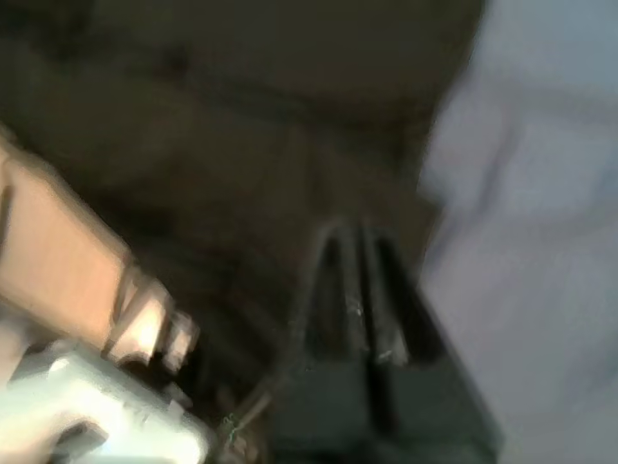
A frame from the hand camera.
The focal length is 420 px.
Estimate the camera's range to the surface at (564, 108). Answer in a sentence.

From the look of it, the surface at (564, 108) is 0.209 metres from the camera.

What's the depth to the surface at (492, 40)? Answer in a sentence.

The distance between the lens and the surface at (492, 40) is 0.219 metres.

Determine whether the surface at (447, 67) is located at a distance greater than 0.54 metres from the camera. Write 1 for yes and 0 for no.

0

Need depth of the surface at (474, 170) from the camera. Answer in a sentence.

The camera depth at the surface at (474, 170) is 0.223 metres.

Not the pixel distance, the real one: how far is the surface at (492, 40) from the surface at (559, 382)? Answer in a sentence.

The segment joining the surface at (492, 40) and the surface at (559, 382) has a length of 0.187 metres.

